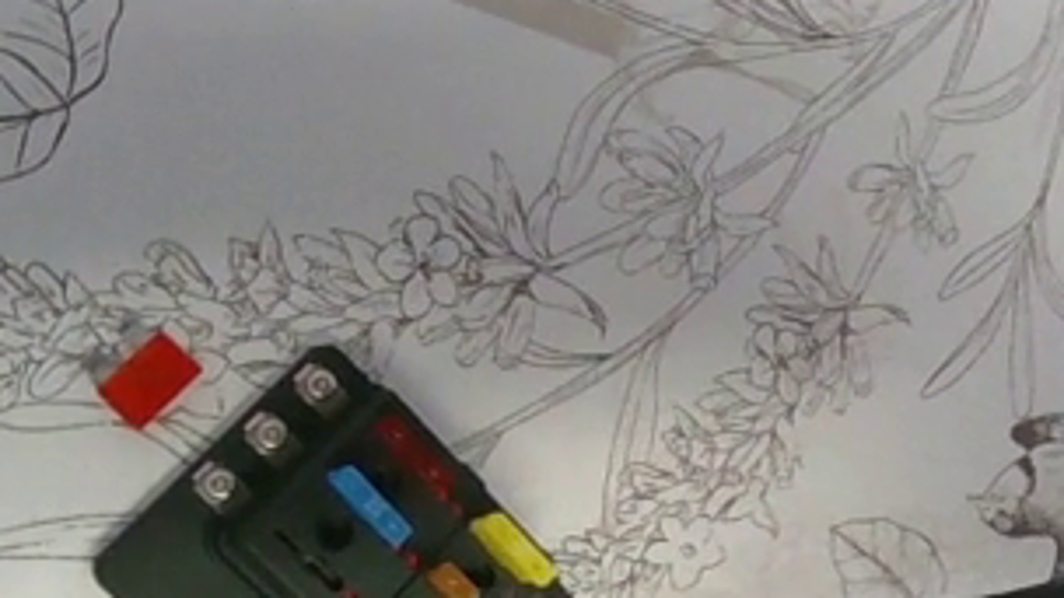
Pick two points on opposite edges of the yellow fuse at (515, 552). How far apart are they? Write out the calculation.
True size ~ 2.0 cm
Endpoints: (482, 519), (547, 583)
Apparent size = sqrt((547 - 482)**2 + (583 - 519)**2) = 91 px
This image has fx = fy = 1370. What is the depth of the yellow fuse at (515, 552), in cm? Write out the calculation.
Distance = focal length * true size / apparent size = 1370 * 2.0 / 91 = 30.1 cm
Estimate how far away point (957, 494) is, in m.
0.39
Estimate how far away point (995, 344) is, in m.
0.40
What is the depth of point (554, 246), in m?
0.33
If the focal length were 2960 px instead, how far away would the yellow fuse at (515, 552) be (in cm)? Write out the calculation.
Distance = focal length * true size / apparent size = 2960 * 2.0 / 91 = 65.1 cm
